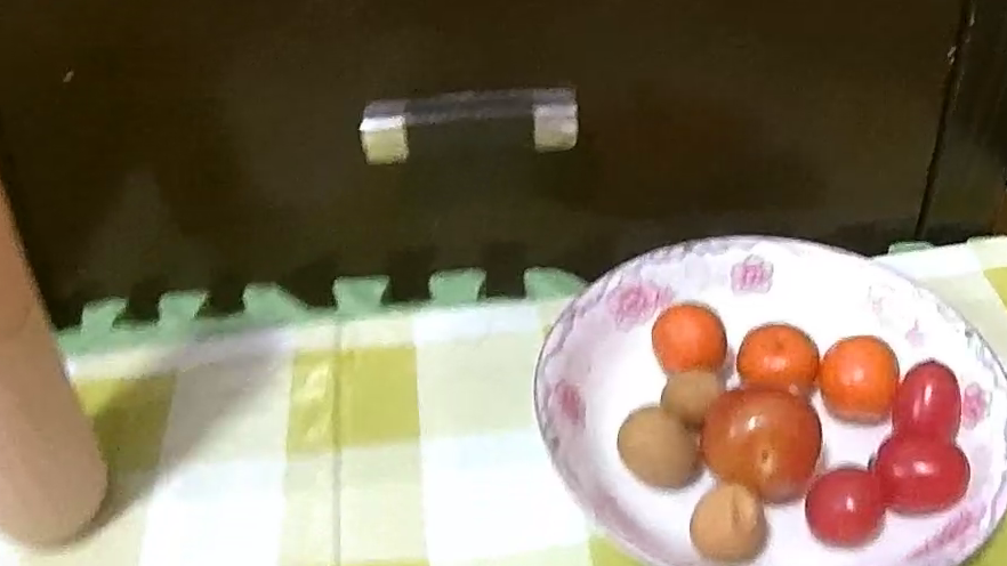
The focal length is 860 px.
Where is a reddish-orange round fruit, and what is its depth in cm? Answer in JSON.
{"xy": [685, 337], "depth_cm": 32.7}
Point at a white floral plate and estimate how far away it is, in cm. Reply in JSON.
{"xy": [596, 368], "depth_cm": 33.6}
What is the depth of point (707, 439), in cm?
29.1
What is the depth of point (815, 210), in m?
0.41
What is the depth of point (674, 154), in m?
0.38
